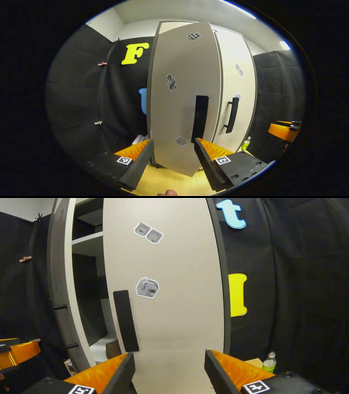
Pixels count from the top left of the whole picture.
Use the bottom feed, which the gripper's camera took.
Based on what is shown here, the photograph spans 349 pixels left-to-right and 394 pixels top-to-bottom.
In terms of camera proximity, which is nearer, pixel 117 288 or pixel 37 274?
pixel 117 288

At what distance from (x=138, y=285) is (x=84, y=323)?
37.9cm

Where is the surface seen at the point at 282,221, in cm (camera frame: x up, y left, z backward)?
(59.1, -81.3, -76.3)

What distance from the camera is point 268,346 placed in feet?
3.557

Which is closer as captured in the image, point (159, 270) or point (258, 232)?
point (159, 270)

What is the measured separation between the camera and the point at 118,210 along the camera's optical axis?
291mm

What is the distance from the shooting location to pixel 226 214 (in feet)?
2.967

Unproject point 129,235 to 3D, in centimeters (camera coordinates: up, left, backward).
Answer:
(15.2, 9.9, -30.4)

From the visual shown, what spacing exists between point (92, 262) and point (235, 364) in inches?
28.01

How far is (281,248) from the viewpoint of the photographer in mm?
873

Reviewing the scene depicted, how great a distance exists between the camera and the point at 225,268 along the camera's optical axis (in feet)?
1.089

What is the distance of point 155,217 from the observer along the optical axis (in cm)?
30.2

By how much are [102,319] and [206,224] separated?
0.650 metres

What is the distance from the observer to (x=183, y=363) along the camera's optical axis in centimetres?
35.9

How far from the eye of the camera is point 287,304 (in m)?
0.895

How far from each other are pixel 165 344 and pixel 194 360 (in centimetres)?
9.5

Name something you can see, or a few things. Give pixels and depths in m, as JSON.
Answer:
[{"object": "small green-capped bottle", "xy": [268, 361], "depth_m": 0.542}]
